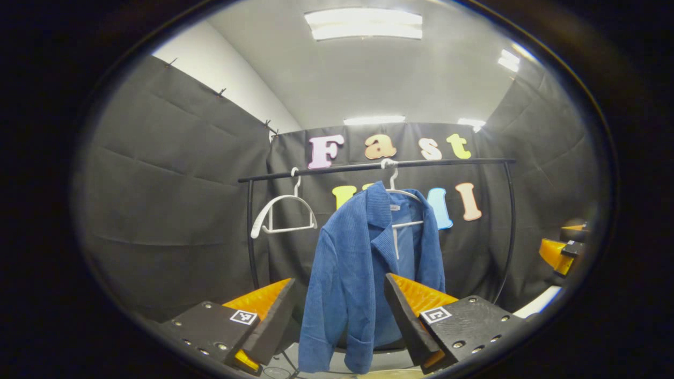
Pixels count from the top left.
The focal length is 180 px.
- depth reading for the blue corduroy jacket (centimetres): 32
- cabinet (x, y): no cabinet visible
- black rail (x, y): <378, 166>
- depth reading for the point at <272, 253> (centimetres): 107
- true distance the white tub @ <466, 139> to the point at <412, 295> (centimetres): not found
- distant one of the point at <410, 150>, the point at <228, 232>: point at <410, 150>
